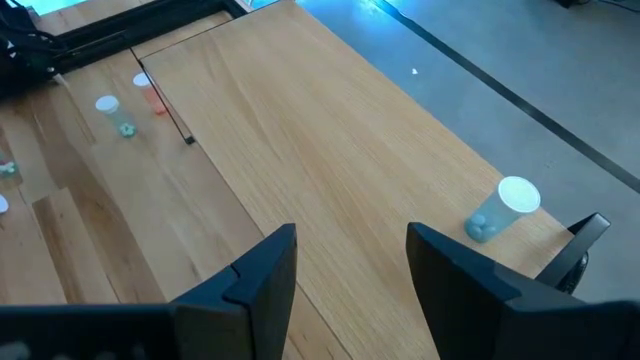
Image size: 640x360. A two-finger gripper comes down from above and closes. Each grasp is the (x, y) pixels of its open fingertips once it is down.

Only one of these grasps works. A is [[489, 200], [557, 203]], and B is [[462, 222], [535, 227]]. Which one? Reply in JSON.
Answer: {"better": "B", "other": "finger_hits_object"}

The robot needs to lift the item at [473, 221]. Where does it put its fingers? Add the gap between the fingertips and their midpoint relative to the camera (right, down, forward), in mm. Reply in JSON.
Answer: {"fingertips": [[471, 188], [524, 240]], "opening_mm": 49, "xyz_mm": [121, 23, 230]}

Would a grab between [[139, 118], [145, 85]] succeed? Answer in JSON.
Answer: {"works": false, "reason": "slips"}

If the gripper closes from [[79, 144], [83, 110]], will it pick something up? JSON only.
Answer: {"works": false, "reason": "misses"}

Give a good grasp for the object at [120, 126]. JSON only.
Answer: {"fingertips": [[102, 127], [133, 109]]}

